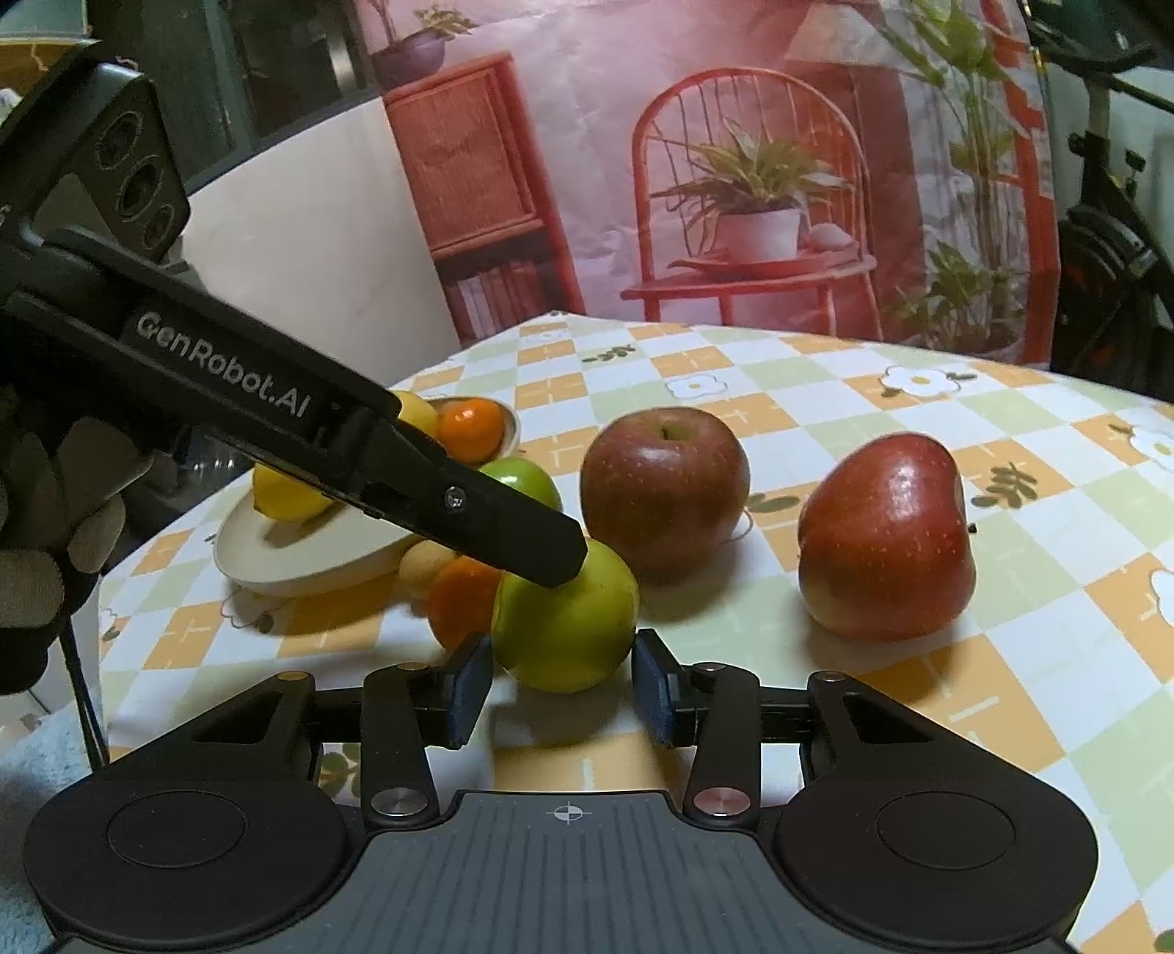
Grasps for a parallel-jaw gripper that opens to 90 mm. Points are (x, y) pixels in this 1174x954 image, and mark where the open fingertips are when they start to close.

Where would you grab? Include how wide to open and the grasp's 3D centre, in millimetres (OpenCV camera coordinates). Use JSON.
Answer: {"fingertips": [[763, 571], [987, 547]], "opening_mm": 77, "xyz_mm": [97, 14, 144]}

